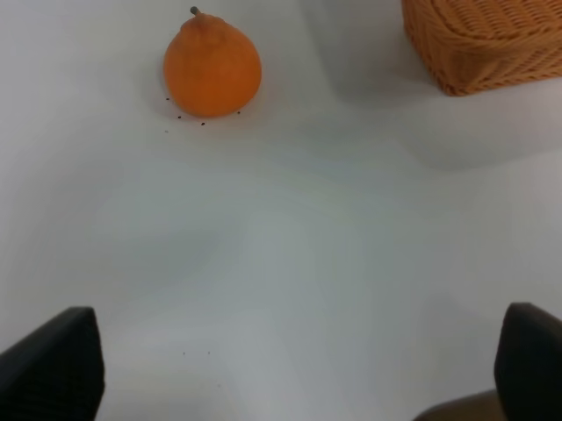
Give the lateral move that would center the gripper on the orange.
6.0 cm left
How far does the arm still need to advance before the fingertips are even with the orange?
About 33.4 cm
